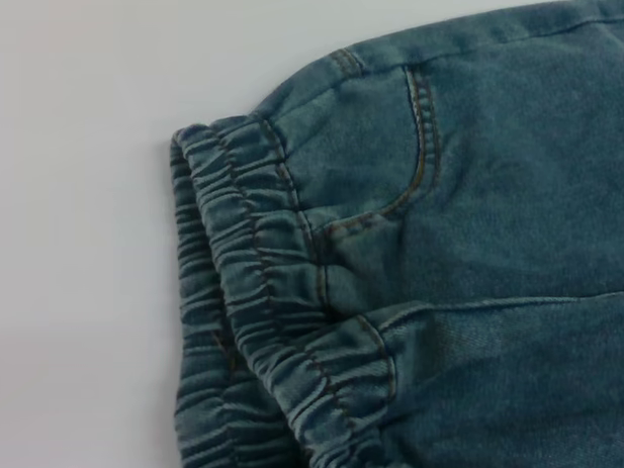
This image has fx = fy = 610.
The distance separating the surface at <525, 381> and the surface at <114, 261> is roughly 17.3 cm.
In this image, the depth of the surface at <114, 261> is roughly 25.8 cm.
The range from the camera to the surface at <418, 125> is 28.8 cm.
